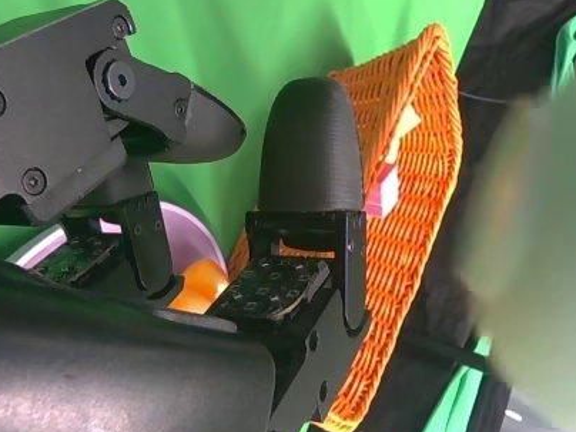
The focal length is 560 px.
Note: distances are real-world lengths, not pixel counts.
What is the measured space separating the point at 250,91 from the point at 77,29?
25.4 cm

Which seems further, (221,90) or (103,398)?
(221,90)

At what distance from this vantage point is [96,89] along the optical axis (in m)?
0.108

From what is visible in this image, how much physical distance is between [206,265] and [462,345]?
65.2 cm

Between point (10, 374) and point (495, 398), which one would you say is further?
point (495, 398)

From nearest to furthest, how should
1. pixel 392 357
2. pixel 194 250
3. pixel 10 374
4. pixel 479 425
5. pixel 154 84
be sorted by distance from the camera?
pixel 10 374, pixel 154 84, pixel 194 250, pixel 392 357, pixel 479 425

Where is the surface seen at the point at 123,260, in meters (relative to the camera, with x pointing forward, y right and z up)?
(0.161, -0.048, -0.013)

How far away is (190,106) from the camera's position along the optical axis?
5.45 inches

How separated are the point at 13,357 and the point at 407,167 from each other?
487mm

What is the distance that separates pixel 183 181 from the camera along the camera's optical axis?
1.043ft

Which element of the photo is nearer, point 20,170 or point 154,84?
point 20,170

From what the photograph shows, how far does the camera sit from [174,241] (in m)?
0.293

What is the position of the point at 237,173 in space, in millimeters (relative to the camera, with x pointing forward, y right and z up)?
(362, -33, 28)

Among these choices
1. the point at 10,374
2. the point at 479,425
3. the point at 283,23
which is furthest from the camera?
the point at 479,425

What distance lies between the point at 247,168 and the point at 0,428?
313 mm

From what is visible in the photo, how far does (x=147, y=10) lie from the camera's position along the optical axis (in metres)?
0.269

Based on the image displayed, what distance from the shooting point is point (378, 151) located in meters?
0.342

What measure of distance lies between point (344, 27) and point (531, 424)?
1.348 meters

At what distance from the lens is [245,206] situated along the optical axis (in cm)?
37.9

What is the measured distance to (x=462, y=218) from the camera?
92.3 cm

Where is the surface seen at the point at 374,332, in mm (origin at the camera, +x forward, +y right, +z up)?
(464, 72, -98)

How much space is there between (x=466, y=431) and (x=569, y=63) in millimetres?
698

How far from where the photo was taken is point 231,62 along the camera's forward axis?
0.332 m
